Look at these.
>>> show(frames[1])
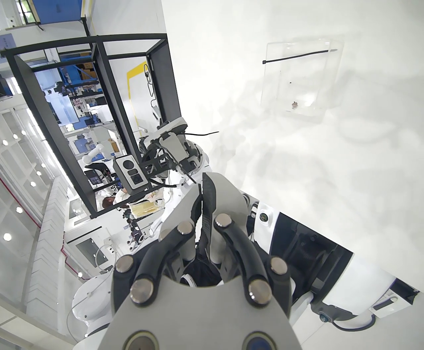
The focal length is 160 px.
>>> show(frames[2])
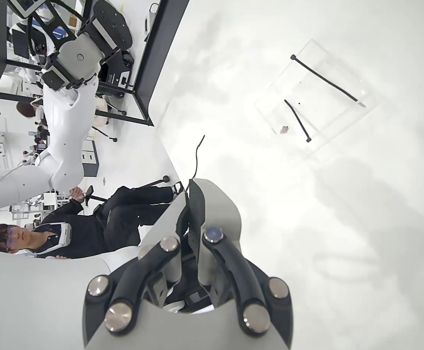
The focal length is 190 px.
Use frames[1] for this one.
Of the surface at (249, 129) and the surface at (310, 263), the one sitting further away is the surface at (310, 263).
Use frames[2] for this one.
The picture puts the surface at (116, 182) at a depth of 99.8 in.
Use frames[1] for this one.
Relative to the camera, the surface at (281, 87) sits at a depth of 10.8 in.
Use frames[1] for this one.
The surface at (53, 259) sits 137.4 in from the camera.
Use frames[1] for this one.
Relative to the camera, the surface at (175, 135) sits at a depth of 11.8 in.
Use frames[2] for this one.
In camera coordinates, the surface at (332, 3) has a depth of 9.1 in.
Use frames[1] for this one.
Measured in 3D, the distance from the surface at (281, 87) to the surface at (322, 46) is 3.2 in.
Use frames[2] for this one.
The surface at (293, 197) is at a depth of 10.6 in.
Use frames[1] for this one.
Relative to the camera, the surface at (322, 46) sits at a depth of 8.0 in.
